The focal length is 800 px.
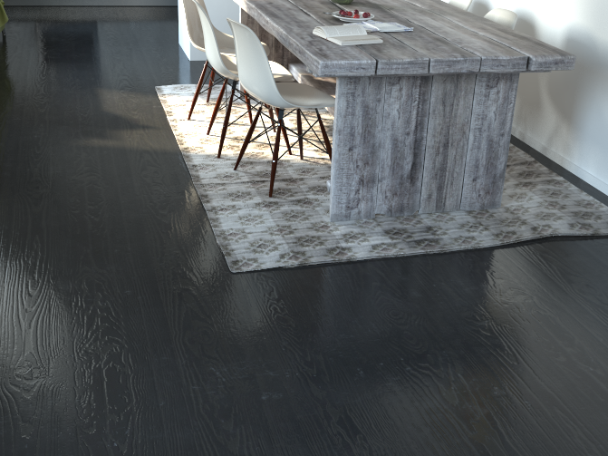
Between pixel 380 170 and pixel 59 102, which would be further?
pixel 59 102

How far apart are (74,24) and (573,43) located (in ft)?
15.3

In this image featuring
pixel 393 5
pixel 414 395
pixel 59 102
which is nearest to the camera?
pixel 414 395

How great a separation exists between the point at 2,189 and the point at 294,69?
2050 millimetres

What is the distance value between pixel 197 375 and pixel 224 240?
92 centimetres

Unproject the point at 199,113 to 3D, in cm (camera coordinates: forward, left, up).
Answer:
(490, 63, 70)

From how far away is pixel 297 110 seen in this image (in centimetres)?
402

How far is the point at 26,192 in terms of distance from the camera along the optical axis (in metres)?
3.73

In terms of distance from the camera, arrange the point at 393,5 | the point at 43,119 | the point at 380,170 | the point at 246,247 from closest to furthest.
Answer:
the point at 246,247 → the point at 380,170 → the point at 393,5 → the point at 43,119

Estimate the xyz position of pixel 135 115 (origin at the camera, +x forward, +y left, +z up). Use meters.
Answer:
(4.84, 1.01, 0.68)

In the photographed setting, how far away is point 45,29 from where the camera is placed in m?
6.92

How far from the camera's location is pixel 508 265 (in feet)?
10.7

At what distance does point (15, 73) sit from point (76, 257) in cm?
290

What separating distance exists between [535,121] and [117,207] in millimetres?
2427

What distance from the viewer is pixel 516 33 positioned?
367 centimetres

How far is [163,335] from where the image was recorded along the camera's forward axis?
2.70 m

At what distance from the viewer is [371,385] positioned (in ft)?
8.16

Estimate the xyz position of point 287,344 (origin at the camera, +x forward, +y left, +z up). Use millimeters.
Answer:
(2679, 53, -382)

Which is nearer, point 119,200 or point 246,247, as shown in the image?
point 246,247

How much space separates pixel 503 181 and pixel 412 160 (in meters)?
0.49

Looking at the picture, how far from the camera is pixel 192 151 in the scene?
429cm

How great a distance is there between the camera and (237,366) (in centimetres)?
256
